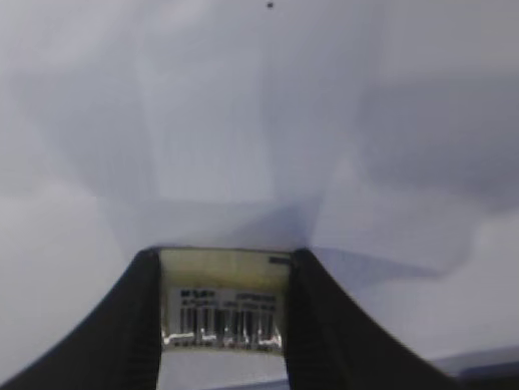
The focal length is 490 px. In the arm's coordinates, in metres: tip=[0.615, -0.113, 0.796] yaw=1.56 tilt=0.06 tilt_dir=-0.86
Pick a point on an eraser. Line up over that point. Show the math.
Eraser: pixel (222, 317)
Spot straight below the gripper: (221, 264)
Error right in the picture ≈ 0.000 m
Error up in the picture ≈ -0.005 m
Picture right, in the arm's axes = (cos(yaw), sin(yaw)) = (cos(1.56), sin(1.56)) = (0.011, 1.000)
Picture up, in the arm's axes = (-sin(yaw), cos(yaw)) = (-1.000, 0.011)
Move = error right × picture right + error up × picture up = 0.000 × (0.011, 1.000) + (-0.005) × (-1.000, 0.011) = (0.005, 0.000) m
Target = tip + move = (0.615, -0.113) + (0.005, 0.000) = (0.620, -0.113) m
Distance to move = √(0.005² + 0.000²) = 0.005 m
Already lined up (within 0.02 m)? 0.005 < 0.02, so yes
